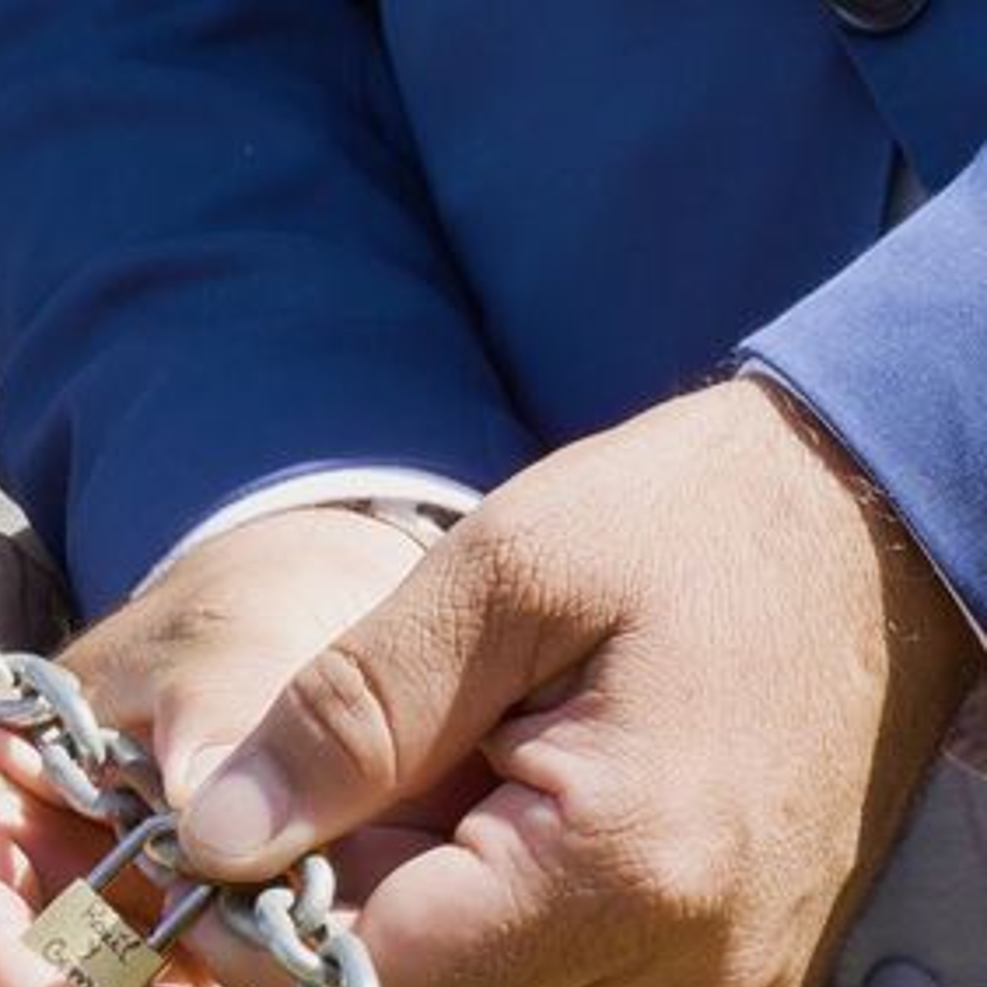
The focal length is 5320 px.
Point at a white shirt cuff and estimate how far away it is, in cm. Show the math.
Position in the image: (323, 498)
Endpoints: (134, 589), (467, 484)
Size in pixels = sqrt((467 - 134)^2 + (589 - 484)^2) = 349 px
Real size: about 7.0 cm
Distance = focal length * real size / size in pixels = 5320 * 7.0 / 349 = 106.7 cm
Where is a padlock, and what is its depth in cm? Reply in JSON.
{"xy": [110, 936], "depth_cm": 94.3}
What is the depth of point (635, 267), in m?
1.074
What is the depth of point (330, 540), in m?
1.046
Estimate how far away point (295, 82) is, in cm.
116.5
